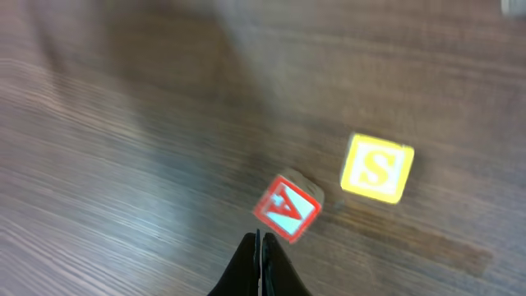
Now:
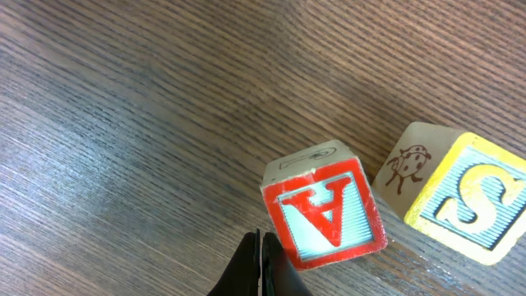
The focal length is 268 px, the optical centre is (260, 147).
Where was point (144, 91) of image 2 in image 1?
[203, 150]
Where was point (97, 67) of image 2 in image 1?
[178, 143]
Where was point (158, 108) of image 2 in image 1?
[212, 158]
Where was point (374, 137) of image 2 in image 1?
[334, 148]
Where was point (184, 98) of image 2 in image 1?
[225, 149]
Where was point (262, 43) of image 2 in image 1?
[259, 111]
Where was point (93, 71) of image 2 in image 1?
[176, 146]
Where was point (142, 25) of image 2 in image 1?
[197, 117]
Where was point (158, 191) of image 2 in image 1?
[221, 206]
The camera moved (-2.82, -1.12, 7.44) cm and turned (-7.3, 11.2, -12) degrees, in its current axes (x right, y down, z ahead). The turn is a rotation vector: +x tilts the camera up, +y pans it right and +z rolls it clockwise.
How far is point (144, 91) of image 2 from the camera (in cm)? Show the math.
Match in image 1: (203, 150)
Lens distortion: small
Without the rotation = (203, 150) rotated by (7.3, -11.2, 12) degrees = (149, 96)
Shift in x = 149 - 144 = 5 px, too small to triangulate
Estimated depth ≈ 10.6 cm
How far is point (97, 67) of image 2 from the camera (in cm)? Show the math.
Match in image 1: (178, 143)
Lens distortion: small
Without the rotation = (178, 143) rotated by (7.3, -11.2, 12) degrees = (122, 82)
Shift in x = 122 - 97 = 25 px
Pixels from centre = 122 - 260 = -138 px
Depth = (focal length × move right - pixels from centre × move ahead) / shift = (268 × (-2.82) - (-138) × 7.44) / 25 = (-755.76 - (-1026.72)) / 25 = 270.96 / 25 = 10.8 cm
